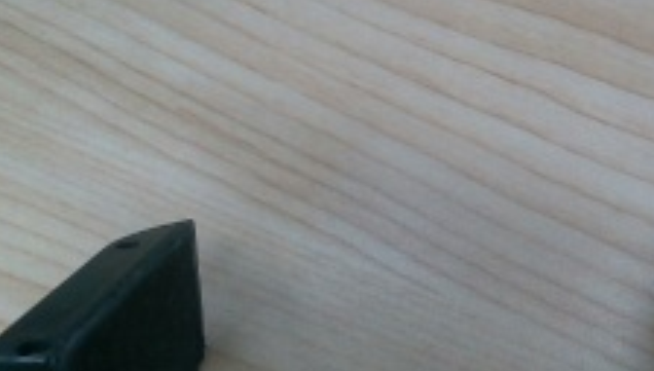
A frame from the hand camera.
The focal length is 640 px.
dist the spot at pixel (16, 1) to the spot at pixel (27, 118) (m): 0.034
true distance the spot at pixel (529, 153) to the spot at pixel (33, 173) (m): 0.093
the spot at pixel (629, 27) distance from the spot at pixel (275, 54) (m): 0.074
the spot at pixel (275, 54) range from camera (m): 0.135
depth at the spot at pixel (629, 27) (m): 0.131
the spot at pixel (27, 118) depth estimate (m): 0.132
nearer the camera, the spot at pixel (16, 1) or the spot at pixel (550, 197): spot at pixel (550, 197)
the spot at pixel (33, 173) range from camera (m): 0.125
